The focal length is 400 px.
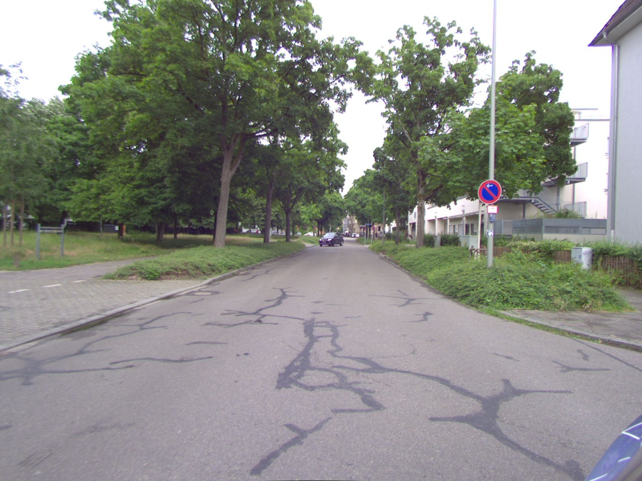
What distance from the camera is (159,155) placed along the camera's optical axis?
24821 mm

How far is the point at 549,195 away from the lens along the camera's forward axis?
33.5 meters

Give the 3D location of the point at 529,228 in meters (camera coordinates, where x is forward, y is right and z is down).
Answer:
(26.44, 13.73, -0.74)

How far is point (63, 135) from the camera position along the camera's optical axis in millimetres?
23986

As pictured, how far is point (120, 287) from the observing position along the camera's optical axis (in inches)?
389

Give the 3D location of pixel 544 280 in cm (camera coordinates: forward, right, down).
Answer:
(902, 501, 87)

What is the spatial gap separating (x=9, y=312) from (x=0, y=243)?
38.6ft

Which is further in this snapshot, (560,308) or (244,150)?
(244,150)

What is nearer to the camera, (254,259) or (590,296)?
(590,296)

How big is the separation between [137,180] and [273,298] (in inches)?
667

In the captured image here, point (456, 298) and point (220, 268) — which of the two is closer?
point (456, 298)

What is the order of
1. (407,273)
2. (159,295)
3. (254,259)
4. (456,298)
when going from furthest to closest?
(254,259) → (407,273) → (456,298) → (159,295)

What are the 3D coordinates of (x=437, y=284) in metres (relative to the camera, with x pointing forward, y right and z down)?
(12.05, 3.49, 1.27)

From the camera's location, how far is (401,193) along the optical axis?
111 feet

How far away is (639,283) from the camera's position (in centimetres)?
1138

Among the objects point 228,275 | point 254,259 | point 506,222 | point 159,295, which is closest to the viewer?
point 159,295

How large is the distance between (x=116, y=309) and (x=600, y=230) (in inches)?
1049

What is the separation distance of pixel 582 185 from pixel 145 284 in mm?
35246

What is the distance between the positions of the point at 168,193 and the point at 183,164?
1.78m

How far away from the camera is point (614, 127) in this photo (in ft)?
58.5

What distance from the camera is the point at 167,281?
11.4 meters

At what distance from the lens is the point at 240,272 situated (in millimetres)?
15239

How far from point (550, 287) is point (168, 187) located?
20.3 m
